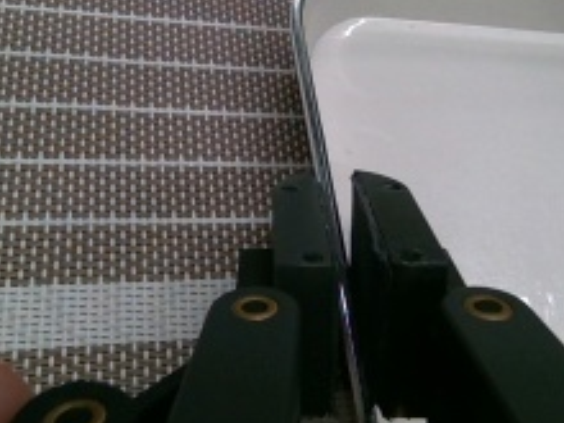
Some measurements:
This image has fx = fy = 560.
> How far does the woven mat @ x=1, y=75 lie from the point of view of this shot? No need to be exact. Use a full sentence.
The estimated depth of the woven mat @ x=1, y=75 from the camera is 11cm.
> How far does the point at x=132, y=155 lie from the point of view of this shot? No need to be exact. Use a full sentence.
The estimated depth of the point at x=132, y=155 from the camera is 12cm.
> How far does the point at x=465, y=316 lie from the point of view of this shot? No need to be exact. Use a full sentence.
The estimated depth of the point at x=465, y=316 from the camera is 7cm.
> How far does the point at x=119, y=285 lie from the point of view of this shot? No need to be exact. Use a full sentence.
The estimated depth of the point at x=119, y=285 from the camera is 10cm.
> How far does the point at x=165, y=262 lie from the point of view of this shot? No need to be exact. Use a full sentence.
The estimated depth of the point at x=165, y=262 from the camera is 11cm.
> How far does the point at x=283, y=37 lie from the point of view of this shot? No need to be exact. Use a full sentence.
The estimated depth of the point at x=283, y=37 from the camera is 14cm.
